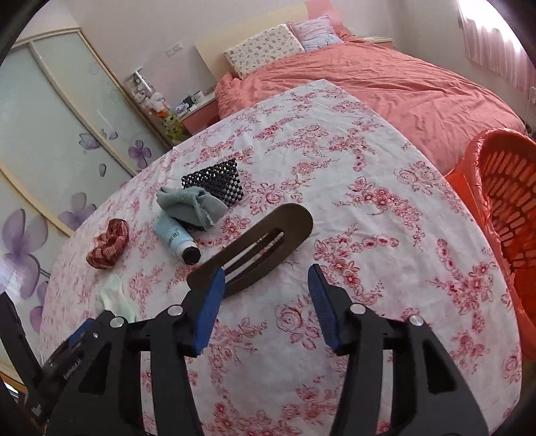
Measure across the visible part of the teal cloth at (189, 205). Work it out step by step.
Actual size ≈ 3.7 cm
Edges: (184, 221), (197, 186)
Size in the image = √((197 - 184)² + (221 - 186)²) = 37 px
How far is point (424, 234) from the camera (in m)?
0.112
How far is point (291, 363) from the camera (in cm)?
10.4
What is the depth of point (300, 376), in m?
0.097
